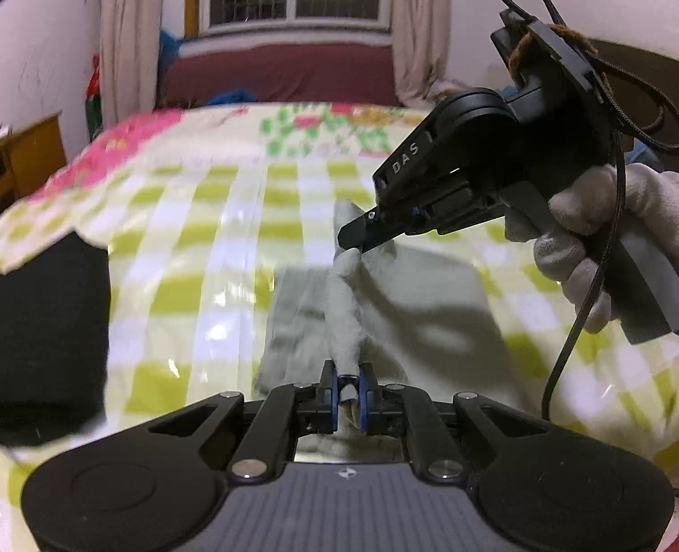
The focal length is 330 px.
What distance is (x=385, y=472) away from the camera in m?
0.06

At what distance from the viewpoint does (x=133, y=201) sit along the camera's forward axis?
0.45 meters

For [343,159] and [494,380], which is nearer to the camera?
[494,380]

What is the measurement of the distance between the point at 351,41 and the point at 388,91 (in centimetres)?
46.6

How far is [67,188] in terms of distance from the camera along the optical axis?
587 mm

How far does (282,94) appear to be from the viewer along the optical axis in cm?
192.5

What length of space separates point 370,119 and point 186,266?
2.802 feet

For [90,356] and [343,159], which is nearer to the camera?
[90,356]

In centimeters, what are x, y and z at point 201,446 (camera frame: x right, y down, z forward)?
(-3.1, 3.8, 6.4)

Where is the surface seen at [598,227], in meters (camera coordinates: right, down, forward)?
(0.124, -0.025, 0.124)

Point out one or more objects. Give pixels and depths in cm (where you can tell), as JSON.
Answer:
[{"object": "folded black garment", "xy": [44, 338]}, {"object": "chequered bed cover", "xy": [199, 257], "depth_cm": 36.5}, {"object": "maroon headboard", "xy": [276, 78], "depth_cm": 187.5}]

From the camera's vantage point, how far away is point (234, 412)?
0.278 ft

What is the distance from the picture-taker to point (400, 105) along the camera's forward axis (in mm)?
1987

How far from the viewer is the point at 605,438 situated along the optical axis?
0.20m

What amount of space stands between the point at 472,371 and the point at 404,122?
3.083ft

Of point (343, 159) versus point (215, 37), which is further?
point (215, 37)

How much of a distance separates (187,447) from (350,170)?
599mm

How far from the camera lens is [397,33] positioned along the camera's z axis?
1729 millimetres
